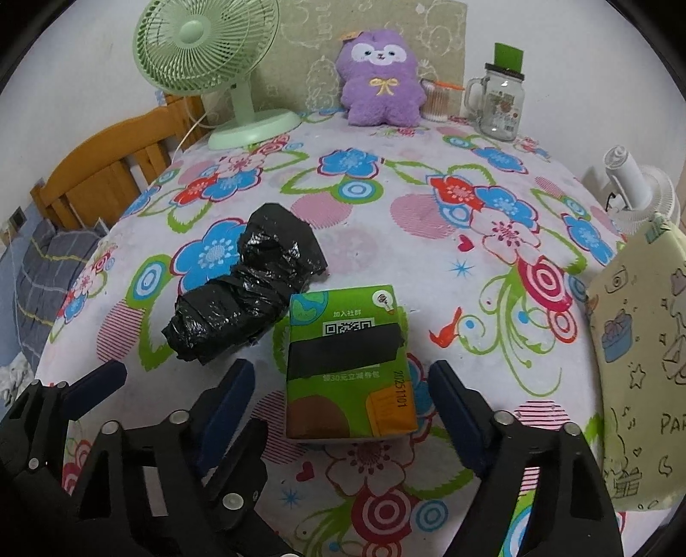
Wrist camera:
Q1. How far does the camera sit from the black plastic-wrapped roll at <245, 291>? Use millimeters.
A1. 136 millimeters.

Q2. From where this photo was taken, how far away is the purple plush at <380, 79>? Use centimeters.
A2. 31.3 centimeters.

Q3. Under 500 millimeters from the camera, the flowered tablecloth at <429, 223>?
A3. Yes.

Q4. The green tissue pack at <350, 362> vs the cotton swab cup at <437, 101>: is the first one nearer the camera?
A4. Yes.

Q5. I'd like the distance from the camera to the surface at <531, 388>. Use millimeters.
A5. 115 millimeters.

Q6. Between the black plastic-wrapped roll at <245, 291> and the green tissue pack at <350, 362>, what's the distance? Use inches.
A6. 2.7 inches.

